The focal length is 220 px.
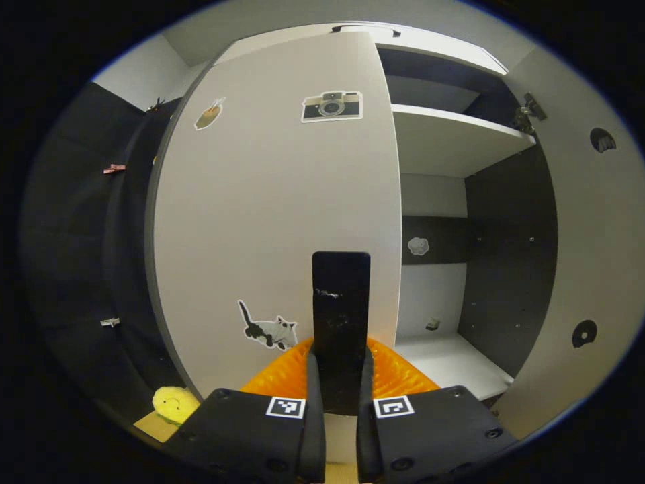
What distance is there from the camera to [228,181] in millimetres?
163

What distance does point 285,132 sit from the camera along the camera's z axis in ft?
0.52

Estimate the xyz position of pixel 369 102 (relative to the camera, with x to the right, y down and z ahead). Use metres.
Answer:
(0.039, -0.141, 0.150)

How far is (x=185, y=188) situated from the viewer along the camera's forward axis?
0.550 feet

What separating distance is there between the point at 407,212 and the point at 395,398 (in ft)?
1.28

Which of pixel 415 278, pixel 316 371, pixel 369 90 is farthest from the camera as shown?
pixel 415 278

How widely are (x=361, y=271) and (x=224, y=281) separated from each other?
119 mm

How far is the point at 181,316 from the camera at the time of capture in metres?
0.17

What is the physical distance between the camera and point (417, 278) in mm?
397

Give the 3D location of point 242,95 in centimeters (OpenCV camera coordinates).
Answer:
(-8.6, -17.3, 16.2)

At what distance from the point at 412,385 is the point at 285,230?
5.46 inches

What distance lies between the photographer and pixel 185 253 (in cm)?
16.9

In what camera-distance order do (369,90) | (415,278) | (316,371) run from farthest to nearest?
(415,278) > (369,90) > (316,371)

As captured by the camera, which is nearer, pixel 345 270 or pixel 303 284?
pixel 345 270

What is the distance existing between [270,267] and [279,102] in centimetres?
16.9

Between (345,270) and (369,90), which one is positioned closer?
(345,270)

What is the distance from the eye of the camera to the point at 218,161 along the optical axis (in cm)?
16.4

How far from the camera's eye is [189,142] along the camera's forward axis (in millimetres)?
167

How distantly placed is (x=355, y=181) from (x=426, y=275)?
13.06 inches

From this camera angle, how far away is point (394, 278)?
14.5cm

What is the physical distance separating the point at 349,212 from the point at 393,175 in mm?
47

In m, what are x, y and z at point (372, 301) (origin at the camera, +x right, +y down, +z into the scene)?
(0.035, 0.048, 0.144)

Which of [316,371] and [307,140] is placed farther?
[307,140]
